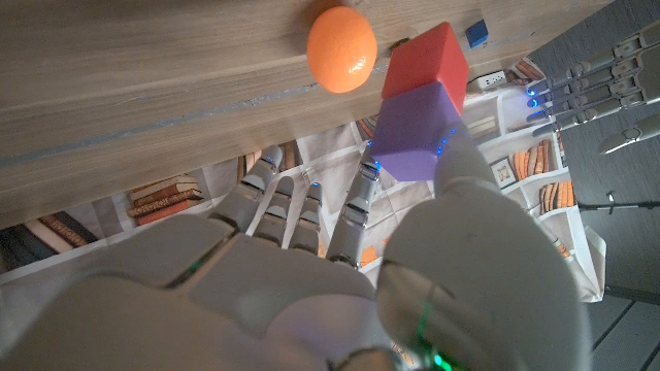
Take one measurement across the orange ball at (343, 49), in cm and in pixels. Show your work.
True size: about 7.1 cm
Edges: (306, 49), (376, 49)
Size in the image = 376 - 306 = 70 px
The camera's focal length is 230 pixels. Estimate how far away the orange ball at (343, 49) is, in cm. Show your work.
Depth = focal length * true size / size in the image = 230 * 7.1 / 70 = 23.3 cm
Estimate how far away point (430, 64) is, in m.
0.130
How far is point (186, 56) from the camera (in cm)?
22.1
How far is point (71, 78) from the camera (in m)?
0.197
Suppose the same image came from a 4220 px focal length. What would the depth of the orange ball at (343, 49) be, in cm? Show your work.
Depth = focal length * true size / size in the image = 4220 * 7.1 / 70 = 428.0 cm
